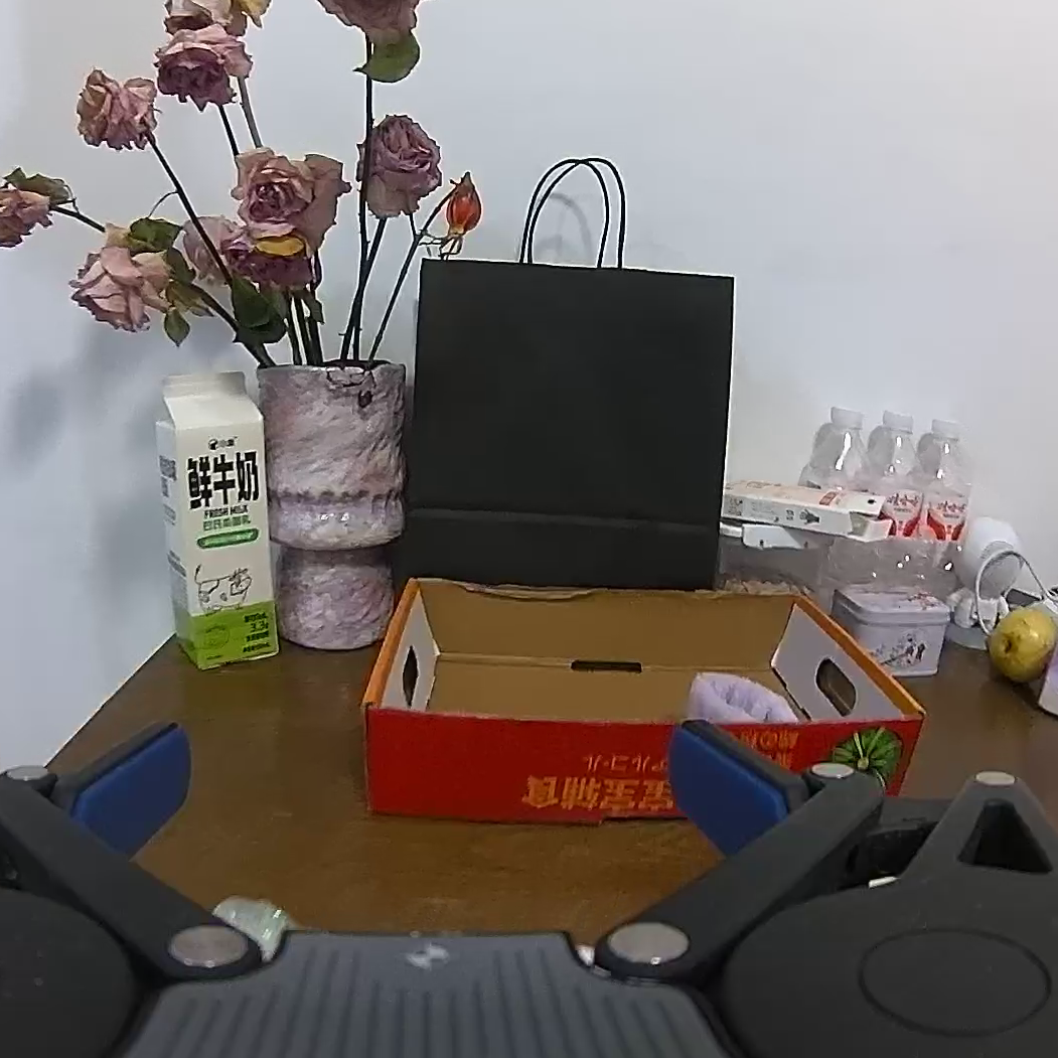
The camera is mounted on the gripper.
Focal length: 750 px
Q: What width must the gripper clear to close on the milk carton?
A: roughly 8.0cm
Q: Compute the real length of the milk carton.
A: roughly 23.1cm
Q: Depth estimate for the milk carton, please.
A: roughly 54.6cm
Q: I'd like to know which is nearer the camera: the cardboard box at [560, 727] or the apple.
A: the cardboard box
